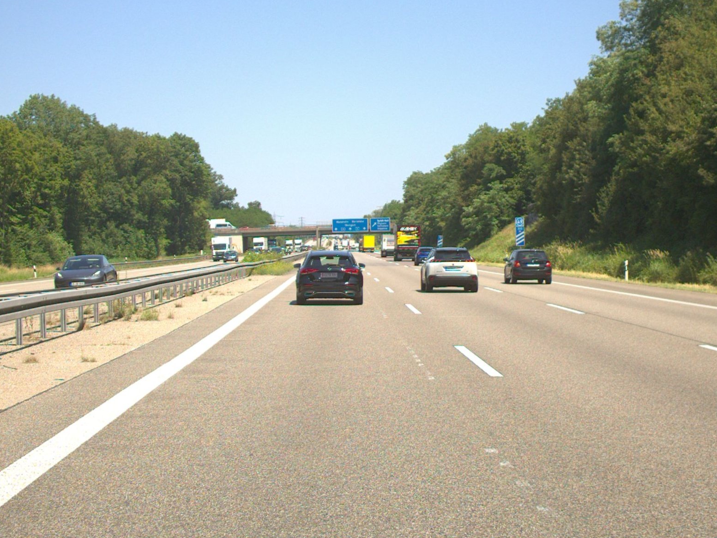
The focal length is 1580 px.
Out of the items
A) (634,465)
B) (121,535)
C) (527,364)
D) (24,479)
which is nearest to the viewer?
(121,535)

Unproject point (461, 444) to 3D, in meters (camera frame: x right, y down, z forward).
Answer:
(0.82, 1.39, 12.64)

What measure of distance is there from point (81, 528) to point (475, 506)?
2.39m

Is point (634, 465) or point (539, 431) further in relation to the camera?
point (539, 431)

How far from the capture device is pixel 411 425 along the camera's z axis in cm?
1396

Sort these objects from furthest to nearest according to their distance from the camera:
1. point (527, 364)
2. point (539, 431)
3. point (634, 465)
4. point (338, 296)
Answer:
1. point (338, 296)
2. point (527, 364)
3. point (539, 431)
4. point (634, 465)

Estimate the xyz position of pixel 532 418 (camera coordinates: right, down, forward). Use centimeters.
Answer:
(160, 136, 1459)

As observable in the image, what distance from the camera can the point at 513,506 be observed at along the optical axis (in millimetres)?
9623

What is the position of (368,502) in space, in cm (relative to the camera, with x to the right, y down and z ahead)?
(6, 143, 975)

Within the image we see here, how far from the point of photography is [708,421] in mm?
14395

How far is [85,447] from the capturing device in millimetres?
12352

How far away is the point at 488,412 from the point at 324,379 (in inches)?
164

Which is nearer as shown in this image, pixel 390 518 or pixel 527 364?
pixel 390 518

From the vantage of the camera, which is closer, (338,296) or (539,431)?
(539,431)

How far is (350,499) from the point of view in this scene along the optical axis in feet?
32.1

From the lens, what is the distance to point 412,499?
9.85 m

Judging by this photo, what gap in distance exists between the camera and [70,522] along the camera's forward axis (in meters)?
8.96

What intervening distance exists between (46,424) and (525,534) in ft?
21.3

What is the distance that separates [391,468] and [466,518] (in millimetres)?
1871

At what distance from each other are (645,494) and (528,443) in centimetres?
271

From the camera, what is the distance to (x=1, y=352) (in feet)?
79.0

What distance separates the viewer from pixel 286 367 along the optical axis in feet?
68.1

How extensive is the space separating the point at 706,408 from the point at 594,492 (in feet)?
18.4
